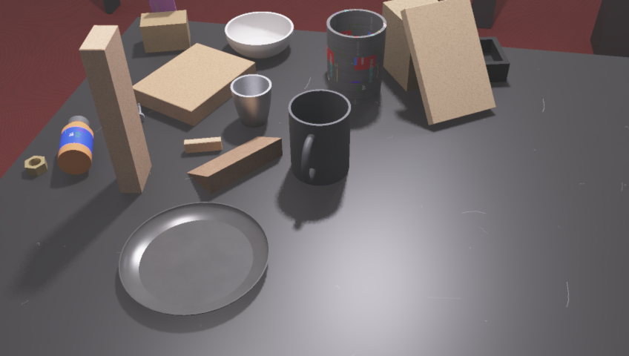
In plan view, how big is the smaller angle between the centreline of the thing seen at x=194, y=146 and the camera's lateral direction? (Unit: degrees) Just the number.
7

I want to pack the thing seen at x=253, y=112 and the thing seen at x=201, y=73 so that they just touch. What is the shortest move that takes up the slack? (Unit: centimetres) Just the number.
4.1

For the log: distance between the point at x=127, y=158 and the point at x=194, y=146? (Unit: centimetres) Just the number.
11.7

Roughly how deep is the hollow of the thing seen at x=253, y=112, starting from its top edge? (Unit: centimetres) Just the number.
5.8

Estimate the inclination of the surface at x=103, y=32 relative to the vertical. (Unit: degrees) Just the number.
90

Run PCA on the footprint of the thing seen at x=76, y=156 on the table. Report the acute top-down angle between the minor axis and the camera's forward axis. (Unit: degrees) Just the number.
78

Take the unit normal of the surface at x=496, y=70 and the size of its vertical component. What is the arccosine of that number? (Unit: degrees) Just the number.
90

